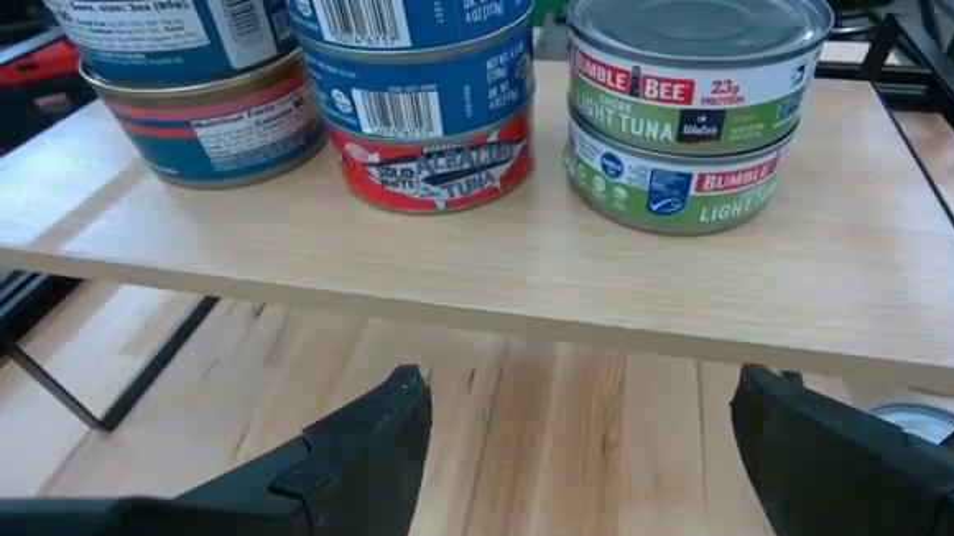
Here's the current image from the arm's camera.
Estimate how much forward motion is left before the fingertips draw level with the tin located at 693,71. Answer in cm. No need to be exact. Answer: 8 cm from the fingertips.
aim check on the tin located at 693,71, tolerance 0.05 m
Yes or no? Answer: No
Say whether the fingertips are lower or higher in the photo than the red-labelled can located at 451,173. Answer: The fingertips are lower in the photo.
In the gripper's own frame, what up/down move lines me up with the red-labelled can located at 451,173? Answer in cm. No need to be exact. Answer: It's 3 cm up in the gripper's frame.
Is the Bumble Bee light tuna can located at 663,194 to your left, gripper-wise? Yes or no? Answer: No
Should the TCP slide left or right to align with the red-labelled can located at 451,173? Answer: Left, as far as I can tell.
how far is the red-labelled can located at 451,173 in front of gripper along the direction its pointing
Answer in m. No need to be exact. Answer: Looks like 0.12 m.
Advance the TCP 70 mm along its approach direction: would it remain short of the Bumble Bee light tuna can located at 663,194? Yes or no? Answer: Yes
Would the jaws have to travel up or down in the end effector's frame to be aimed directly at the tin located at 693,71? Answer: Shift up.
